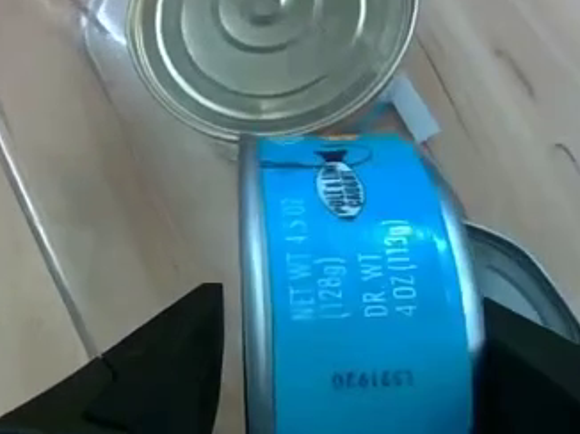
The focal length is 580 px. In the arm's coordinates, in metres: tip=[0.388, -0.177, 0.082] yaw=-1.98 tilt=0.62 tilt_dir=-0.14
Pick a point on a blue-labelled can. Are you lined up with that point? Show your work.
Blue-labelled can: at (362, 315)
Where the gripper would land if lowered vertically: (336, 313)
Offset right in the picture ≈ 0.006 m
Offset up in the picture ≈ -0.003 m
Picture right, in the arm's axes = (cos(yaw), sin(yaw)) = (cos(-1.98), sin(-1.98)) = (-0.398, -0.917)
Picture up, in the arm's axes = (-sin(yaw), cos(yaw)) = (0.917, -0.398)
Move = offset right × picture right + offset up × picture up = 0.006 × (-0.398, -0.917) + (-0.003) × (0.917, -0.398) = (-0.005, -0.004) m
Target = tip + move = (0.388, -0.177) + (-0.005, -0.004) = (0.383, -0.181) m
Distance to move = √((-0.005)² + (-0.004)²) = 0.006 m
Lined up (within 0.02 m)? 0.006 < 0.02, so yes
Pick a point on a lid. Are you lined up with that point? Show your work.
Lid: at (271, 32)
Where the gripper would land if lowered vertically: (336, 313)
Offset right in the picture ≈ -0.022 m
Offset up in the picture ≈ 0.083 m
Picture right, in the arm's axes = (cos(yaw), sin(yaw)) = (cos(-1.98), sin(-1.98)) = (-0.398, -0.917)
Picture up, in the arm's axes = (-sin(yaw), cos(yaw)) = (0.917, -0.398)
Move = offset right × picture right + offset up × picture up = -0.022 × (-0.398, -0.917) + 0.083 × (0.917, -0.398) = (0.085, -0.013) m
Target = tip + move = (0.388, -0.177) + (0.085, -0.013) = (0.473, -0.190) m
Distance to move = √(0.085² + (-0.013)²) = 0.086 m
Lined up (within 0.02 m)? 0.086 ≥ 0.02, so no
